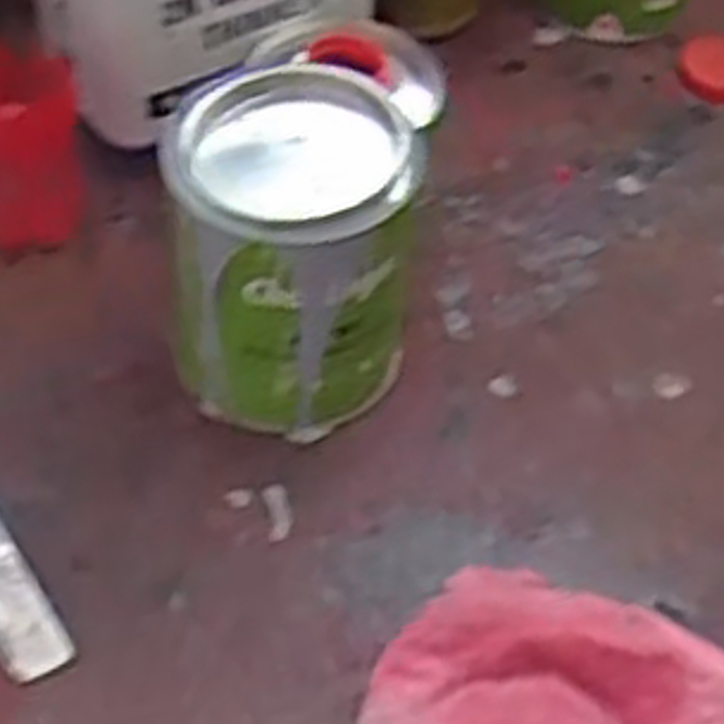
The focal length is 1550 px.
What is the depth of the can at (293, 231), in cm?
69.9
